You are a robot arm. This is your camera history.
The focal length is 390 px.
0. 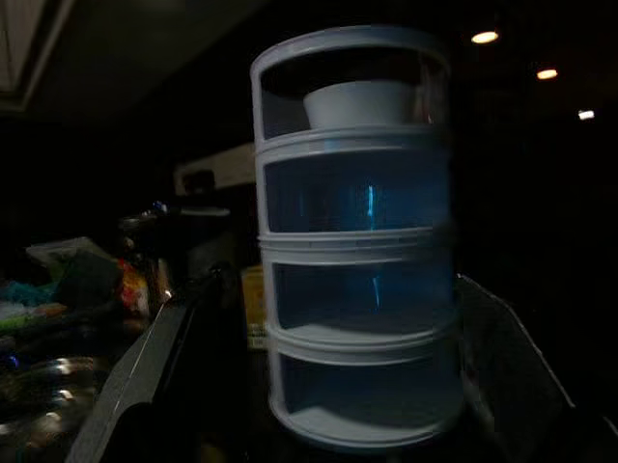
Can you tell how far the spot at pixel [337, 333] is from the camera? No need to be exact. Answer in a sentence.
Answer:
The spot at pixel [337, 333] sits 17 in from the camera.
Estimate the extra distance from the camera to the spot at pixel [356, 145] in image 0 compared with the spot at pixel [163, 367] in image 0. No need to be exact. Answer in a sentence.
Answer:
Relative to the camera, the spot at pixel [356, 145] in image 0 is deeper than the spot at pixel [163, 367] in image 0 by 12 in.
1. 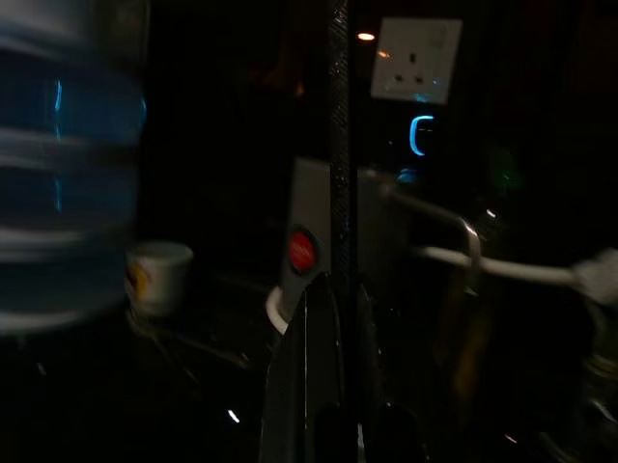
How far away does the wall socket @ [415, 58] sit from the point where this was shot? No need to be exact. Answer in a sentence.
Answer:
The depth at the wall socket @ [415, 58] is 17 in.
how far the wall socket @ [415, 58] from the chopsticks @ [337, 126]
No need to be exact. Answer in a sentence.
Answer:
The vector from the wall socket @ [415, 58] to the chopsticks @ [337, 126] has a length of 15 in.
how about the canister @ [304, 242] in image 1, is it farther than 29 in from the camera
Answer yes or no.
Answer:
no
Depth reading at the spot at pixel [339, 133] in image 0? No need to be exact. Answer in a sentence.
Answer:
The range from the camera to the spot at pixel [339, 133] in image 0 is 15 in.
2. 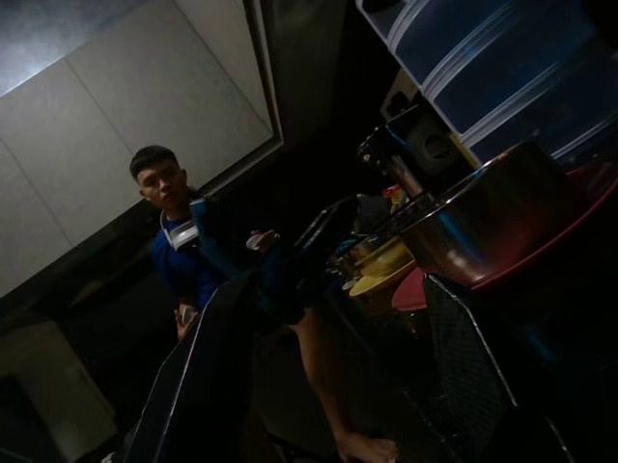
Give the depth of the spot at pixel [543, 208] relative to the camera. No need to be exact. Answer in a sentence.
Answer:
The camera's distance to the spot at pixel [543, 208] comes out to 11 in.
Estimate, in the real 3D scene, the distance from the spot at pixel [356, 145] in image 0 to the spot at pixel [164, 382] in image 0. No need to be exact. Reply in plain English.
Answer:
Straight-line distance, the spot at pixel [356, 145] in image 0 to the spot at pixel [164, 382] in image 0: 14 in.
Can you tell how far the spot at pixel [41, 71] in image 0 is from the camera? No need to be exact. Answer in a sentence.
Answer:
The spot at pixel [41, 71] in image 0 sits 28 in from the camera.
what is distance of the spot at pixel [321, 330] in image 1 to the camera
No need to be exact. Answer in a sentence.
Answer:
The camera's distance to the spot at pixel [321, 330] in image 1 comes out to 3 in.
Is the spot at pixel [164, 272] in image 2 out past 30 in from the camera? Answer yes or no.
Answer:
yes
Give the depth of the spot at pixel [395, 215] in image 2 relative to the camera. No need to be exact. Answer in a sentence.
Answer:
The camera is separated from the spot at pixel [395, 215] in image 2 by 24 in.
